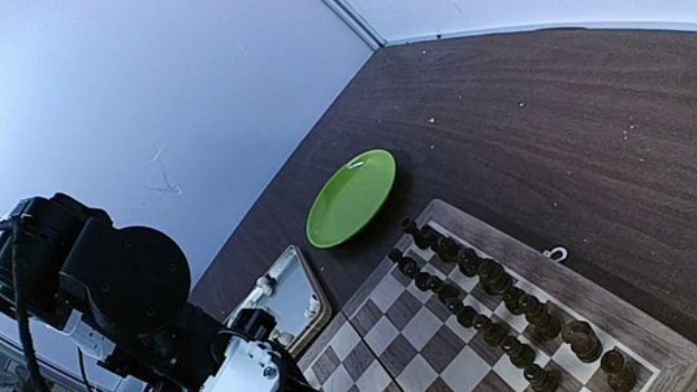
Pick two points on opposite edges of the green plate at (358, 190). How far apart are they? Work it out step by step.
Physical size: about 15.1 cm
Edges: (309, 240), (392, 158)
Size in pixels = sqrt((392 - 309)^2 + (240 - 158)^2) = 117 px
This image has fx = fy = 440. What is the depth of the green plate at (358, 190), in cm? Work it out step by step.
Distance from the camera = focal length * physical size / size in pixels = 440 * 15.1 / 117 = 56.8 cm
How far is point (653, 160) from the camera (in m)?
0.279
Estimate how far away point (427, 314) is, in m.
0.347
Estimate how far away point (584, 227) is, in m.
0.304
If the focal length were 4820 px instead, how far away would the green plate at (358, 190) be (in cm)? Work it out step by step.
Distance from the camera = focal length * physical size / size in pixels = 4820 * 15.1 / 117 = 622.1 cm
